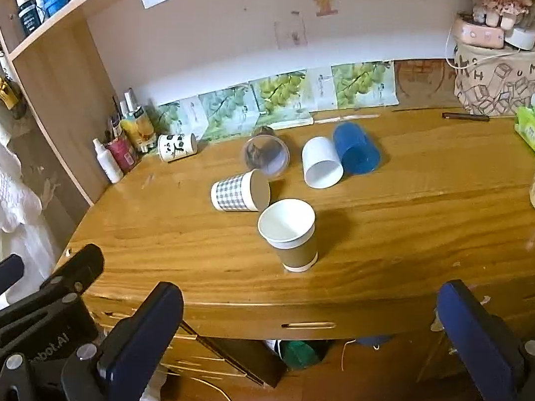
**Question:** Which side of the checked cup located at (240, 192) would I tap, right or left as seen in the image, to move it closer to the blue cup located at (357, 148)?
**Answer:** left

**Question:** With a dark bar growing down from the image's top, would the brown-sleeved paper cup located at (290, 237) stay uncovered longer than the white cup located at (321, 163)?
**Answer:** yes

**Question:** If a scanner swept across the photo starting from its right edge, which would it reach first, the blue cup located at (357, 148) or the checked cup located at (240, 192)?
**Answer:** the blue cup

